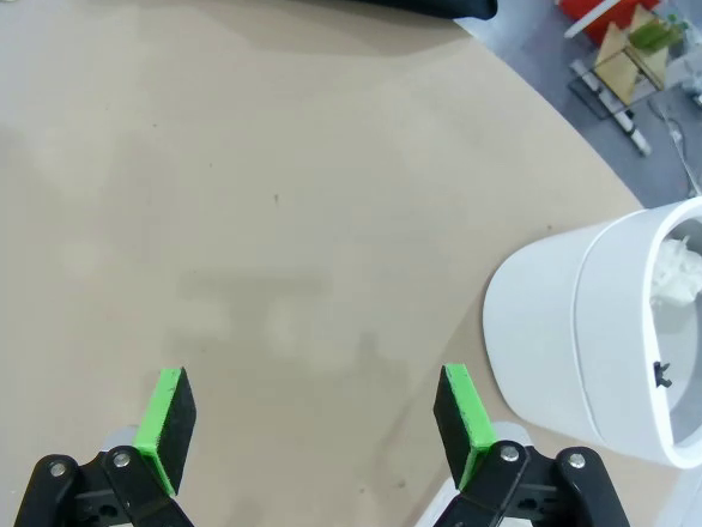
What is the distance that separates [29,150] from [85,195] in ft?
0.19

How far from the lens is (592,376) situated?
0.19 meters

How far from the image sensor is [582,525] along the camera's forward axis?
0.07 m

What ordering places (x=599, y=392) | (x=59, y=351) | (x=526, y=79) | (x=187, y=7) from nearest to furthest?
(x=599, y=392), (x=59, y=351), (x=187, y=7), (x=526, y=79)

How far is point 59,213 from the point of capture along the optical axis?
0.22 meters

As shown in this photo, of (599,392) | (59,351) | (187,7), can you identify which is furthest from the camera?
(187,7)

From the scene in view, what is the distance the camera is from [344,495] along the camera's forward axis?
0.796ft

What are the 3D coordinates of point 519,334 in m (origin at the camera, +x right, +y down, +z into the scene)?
(0.101, 0.042, 0.246)

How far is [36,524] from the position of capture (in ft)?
0.20

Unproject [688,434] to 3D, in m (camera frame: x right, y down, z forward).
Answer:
(0.184, 0.092, 0.173)

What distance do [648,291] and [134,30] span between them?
333mm

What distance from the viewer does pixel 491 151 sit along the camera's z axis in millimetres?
295

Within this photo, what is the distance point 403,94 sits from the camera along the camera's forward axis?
28.3 centimetres

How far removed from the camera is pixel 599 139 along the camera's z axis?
149.7cm

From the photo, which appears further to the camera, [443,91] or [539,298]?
[443,91]

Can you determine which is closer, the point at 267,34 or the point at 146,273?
the point at 146,273

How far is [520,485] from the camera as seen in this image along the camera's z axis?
0.09 m

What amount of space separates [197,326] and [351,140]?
0.482 ft

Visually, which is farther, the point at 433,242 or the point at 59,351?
the point at 433,242

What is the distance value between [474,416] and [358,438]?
15.6 cm

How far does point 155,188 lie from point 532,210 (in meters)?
0.25

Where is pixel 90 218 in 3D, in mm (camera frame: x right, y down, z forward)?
(-154, -27, 226)

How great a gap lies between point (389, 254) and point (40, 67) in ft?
0.90
